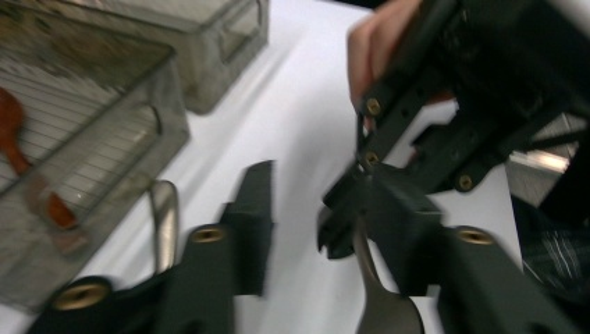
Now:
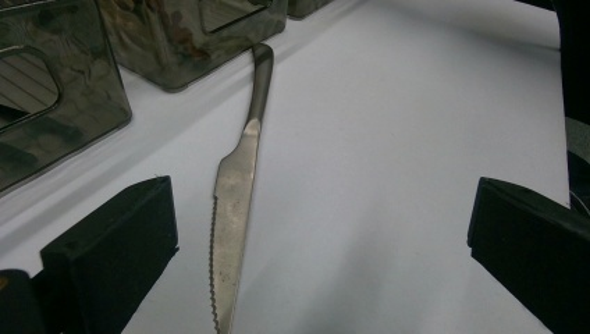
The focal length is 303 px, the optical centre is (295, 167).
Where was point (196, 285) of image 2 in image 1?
out of view
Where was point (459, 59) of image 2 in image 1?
hidden
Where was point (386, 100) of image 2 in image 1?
hidden
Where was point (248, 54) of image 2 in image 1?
[147, 198]
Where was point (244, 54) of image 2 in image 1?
[140, 201]
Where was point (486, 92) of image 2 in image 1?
hidden
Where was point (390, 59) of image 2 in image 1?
[321, 154]
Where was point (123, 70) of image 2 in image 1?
out of view
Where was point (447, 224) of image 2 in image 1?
out of view
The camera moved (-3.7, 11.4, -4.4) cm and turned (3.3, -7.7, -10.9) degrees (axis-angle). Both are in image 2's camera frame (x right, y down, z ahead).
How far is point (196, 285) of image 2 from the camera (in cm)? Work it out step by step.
Match in image 1: out of view, so can't triangulate
Estimated depth ≈ 13.1 cm
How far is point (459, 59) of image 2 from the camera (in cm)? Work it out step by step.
Match in image 1: hidden, so can't triangulate
Estimated depth ≈ 30.6 cm
